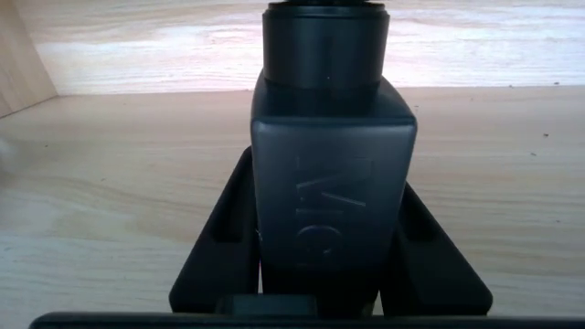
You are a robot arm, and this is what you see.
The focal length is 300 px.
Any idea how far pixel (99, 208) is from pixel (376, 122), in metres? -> 0.223 m
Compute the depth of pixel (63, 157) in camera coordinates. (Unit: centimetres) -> 28.9 cm
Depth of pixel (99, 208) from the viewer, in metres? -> 0.215 m
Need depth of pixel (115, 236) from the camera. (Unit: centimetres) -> 19.0 cm
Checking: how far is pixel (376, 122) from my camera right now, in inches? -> 2.5 in
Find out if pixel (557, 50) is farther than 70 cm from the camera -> No
